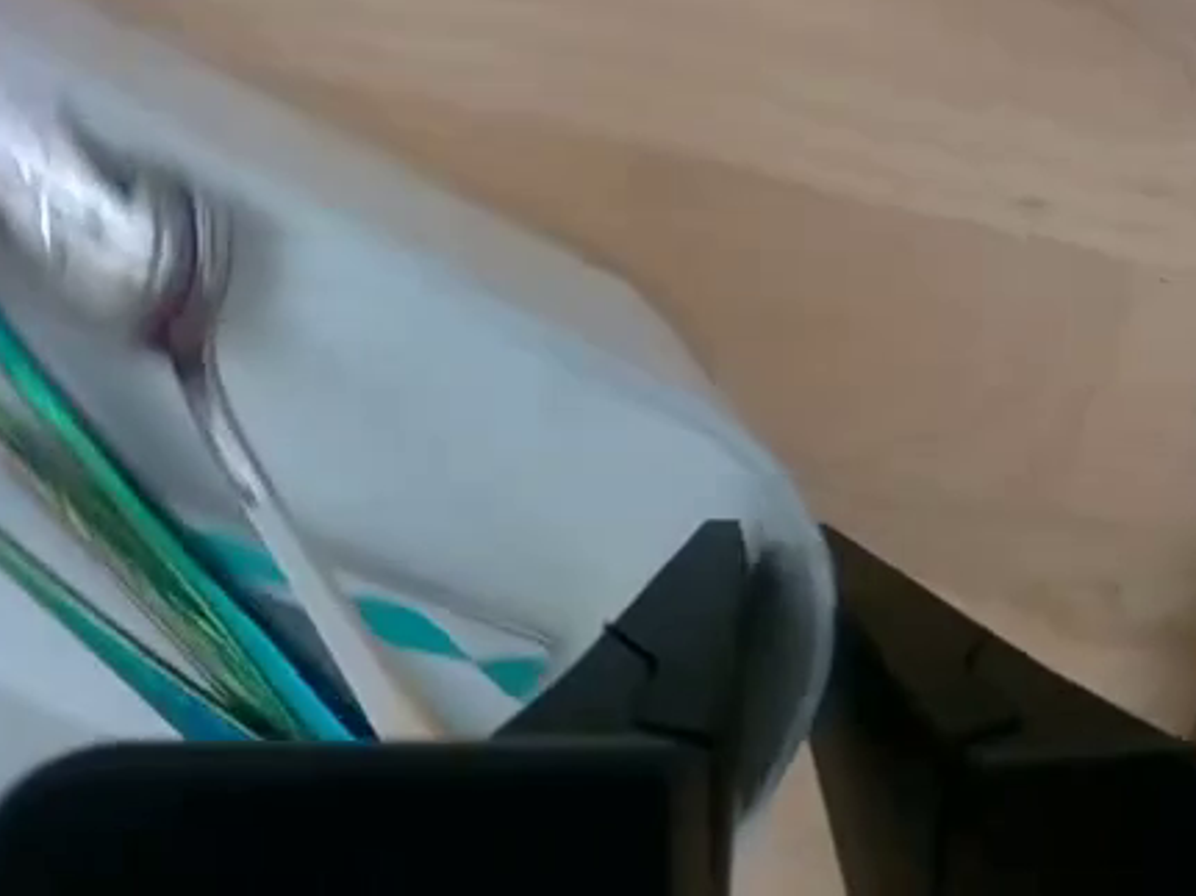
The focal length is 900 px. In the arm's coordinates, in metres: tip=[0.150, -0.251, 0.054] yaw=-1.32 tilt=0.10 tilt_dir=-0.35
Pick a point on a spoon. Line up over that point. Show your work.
Spoon: pixel (70, 217)
Going straight down, the gripper lands at: (720, 429)
Offset right in the image ≈ -0.103 m
Offset up in the image ≈ 0.038 m
Image right, in the arm's axes = (cos(yaw), sin(yaw)) = (cos(-1.32), sin(-1.32)) = (0.248, -0.969)
Image up, in the arm's axes = (-sin(yaw), cos(yaw)) = (0.969, 0.248)
Move = offset right · image right + offset up · image up = -0.103 · (0.248, -0.969) + 0.038 · (0.969, 0.248) = (0.011, 0.109) m
New position = tip + move = (0.150, -0.251) + (0.011, 0.109) = (0.161, -0.142) m
Distance to move = √(0.011² + 0.109²) = 0.110 m
Lined up already (within 0.02 m)? 0.110 ≥ 0.02, so no
